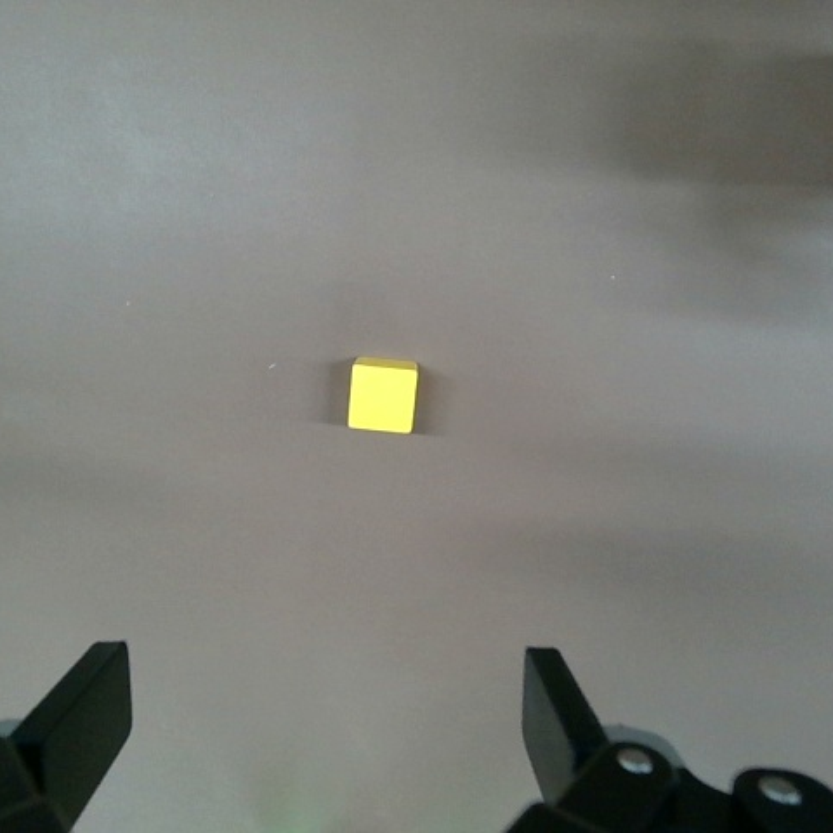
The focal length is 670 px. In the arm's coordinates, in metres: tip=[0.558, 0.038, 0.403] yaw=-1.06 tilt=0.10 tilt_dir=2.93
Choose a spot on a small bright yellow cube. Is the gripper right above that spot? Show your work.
Small bright yellow cube: pixel (382, 382)
Where the gripper would land: (390, 406)
Offset right in the image ~ -0.006 m
Offset up in the image ~ 0.018 m
Image right, in the arm's axes = (cos(yaw), sin(yaw)) = (cos(-1.06), sin(-1.06)) = (0.489, -0.872)
Image up, in the arm's axes = (-sin(yaw), cos(yaw)) = (0.872, 0.489)
Move = offset right * image right + offset up * image up = -0.006 * (0.489, -0.872) + 0.018 * (0.872, 0.489) = (0.013, 0.014) m
New position = tip + move = (0.558, 0.038) + (0.013, 0.014) = (0.571, 0.052) m
Distance to move = sqrt(0.013**2 + 0.014**2) = 0.019 m
Lined up (within 0.02 m)? 0.019 < 0.02, so yes
